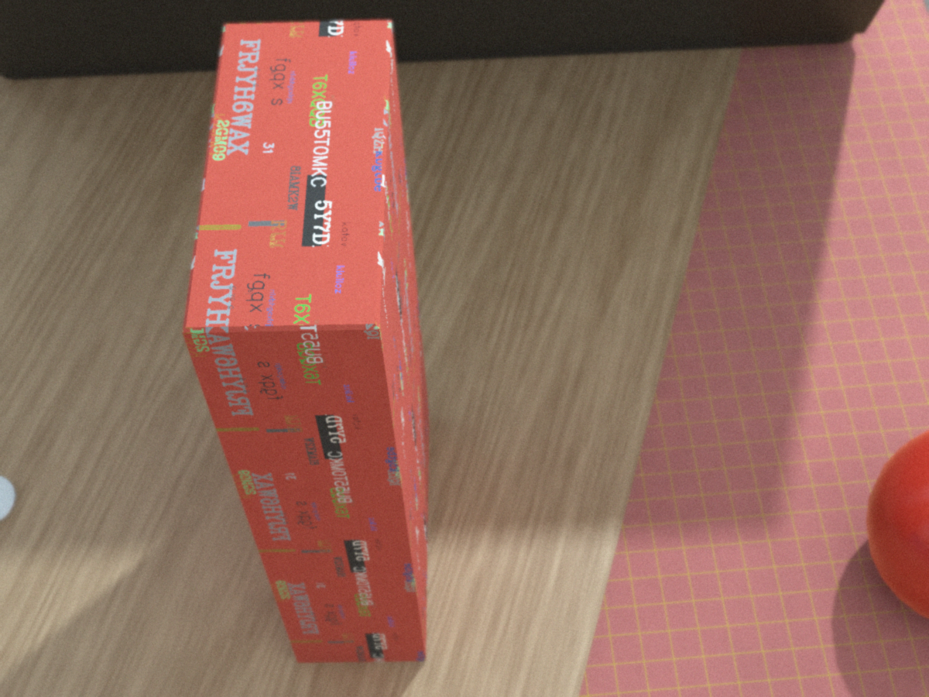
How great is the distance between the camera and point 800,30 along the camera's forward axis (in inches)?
21.20

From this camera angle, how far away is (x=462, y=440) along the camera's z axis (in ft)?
1.49

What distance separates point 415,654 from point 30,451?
0.490 ft

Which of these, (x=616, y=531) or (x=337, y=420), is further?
(x=616, y=531)

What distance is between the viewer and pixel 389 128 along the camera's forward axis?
30.4 cm

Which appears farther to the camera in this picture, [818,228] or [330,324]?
[818,228]

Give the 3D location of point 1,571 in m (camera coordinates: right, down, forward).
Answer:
(-0.145, 0.070, 0.433)

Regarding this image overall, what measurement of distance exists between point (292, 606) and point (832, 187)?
0.861 ft

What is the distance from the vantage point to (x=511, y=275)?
49.2cm

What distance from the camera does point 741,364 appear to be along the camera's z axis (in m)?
0.47

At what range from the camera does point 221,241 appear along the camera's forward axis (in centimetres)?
28.0

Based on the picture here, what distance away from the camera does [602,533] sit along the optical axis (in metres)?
0.43

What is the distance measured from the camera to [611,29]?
0.53 meters

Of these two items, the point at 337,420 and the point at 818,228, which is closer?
the point at 337,420

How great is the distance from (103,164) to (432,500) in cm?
19.4

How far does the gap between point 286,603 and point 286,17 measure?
9.20 inches

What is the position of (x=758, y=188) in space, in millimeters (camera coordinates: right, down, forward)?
(109, -59, 513)
